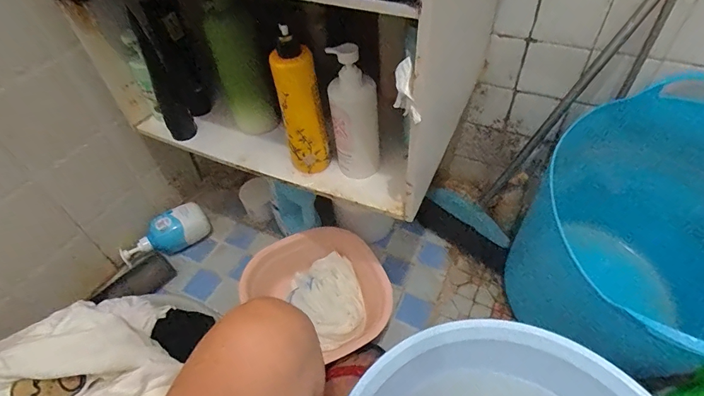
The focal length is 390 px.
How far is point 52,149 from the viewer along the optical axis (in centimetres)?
72.1

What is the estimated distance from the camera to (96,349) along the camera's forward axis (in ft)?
1.68

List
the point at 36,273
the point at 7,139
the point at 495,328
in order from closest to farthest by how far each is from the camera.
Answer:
the point at 495,328 → the point at 7,139 → the point at 36,273

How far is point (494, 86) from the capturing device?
0.85m

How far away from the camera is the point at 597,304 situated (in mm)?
580

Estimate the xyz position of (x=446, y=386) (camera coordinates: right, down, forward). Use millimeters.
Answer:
(124, 248, 516)

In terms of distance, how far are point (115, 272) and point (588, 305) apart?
0.95 m

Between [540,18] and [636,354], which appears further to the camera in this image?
[540,18]

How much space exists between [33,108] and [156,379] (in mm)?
507

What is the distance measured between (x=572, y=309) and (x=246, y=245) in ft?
2.28

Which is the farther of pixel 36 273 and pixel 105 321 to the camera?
pixel 36 273

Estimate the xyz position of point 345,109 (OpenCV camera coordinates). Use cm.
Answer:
(-0.9, -12.1, 53.3)

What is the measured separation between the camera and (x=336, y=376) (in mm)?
700

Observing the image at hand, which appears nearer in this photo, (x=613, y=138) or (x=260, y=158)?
(x=260, y=158)

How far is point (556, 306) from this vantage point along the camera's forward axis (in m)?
0.66

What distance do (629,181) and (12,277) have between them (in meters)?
1.21

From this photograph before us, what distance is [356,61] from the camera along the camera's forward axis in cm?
50.8

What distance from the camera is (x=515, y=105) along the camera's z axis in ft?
2.82

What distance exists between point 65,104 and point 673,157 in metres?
1.15

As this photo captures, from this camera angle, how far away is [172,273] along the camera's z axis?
2.980 feet

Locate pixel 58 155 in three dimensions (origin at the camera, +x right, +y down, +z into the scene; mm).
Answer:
(-548, -80, 732)

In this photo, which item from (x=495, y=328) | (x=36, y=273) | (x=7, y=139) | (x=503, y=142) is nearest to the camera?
(x=495, y=328)

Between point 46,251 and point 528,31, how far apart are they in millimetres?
1021
